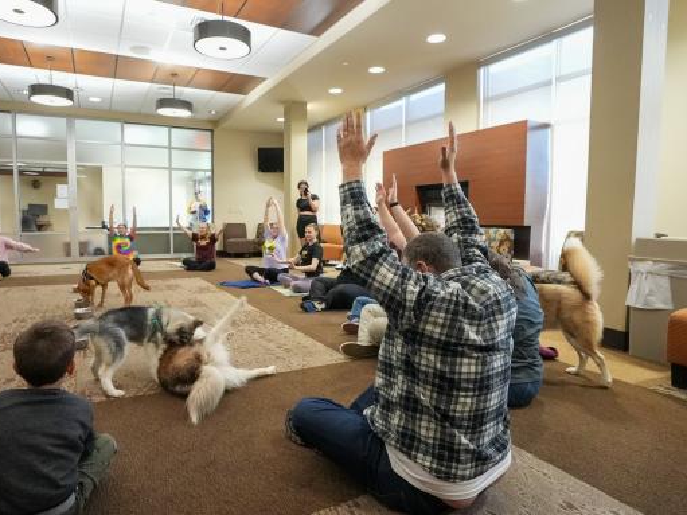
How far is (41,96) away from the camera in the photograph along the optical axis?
6.65 metres

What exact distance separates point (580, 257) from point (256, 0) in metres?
4.49

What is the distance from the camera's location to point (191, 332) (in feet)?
7.25

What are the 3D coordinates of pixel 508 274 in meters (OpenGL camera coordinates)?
(0.83, -0.09, -2.21)

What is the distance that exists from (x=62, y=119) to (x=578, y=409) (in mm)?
11380

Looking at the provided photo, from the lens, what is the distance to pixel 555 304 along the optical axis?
2751 millimetres

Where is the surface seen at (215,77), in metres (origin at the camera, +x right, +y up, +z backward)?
(-2.41, 3.37, -7.64)

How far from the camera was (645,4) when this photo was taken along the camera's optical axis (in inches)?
131

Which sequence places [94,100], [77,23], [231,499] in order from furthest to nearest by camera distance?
[94,100], [77,23], [231,499]

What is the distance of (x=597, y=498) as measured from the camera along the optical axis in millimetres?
1574

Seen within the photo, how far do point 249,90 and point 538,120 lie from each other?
559 centimetres

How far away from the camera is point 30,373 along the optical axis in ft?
3.49

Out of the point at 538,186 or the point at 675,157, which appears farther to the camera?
the point at 538,186

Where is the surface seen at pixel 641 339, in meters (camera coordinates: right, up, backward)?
(2.21, -0.61, -3.34)

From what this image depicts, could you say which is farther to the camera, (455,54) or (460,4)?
(455,54)

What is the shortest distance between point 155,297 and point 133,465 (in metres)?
3.68

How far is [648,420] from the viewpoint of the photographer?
7.37 feet

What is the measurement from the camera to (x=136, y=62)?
6.78 metres

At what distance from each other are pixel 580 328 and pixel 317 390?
5.41ft

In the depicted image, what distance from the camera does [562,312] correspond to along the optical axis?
2742 millimetres

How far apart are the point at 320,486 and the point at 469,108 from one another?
6369 millimetres

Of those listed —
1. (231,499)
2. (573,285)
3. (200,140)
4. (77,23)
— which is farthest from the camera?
(200,140)

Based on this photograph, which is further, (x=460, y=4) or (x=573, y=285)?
(x=460, y=4)
